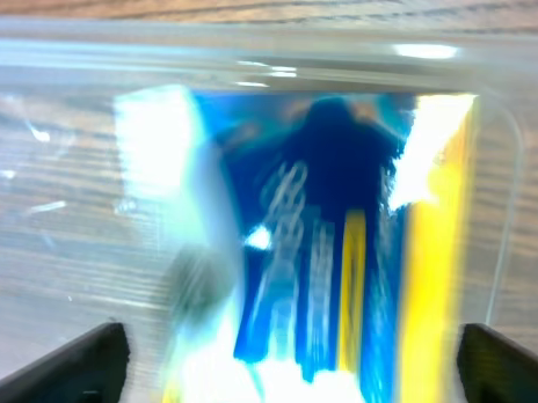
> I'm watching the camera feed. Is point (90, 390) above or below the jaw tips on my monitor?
below
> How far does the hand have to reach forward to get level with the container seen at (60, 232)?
roughly 0.104 metres
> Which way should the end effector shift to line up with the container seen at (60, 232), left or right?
left
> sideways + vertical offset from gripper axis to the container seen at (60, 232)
left 0.122 metres and down 0.024 metres
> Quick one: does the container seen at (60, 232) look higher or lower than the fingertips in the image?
higher
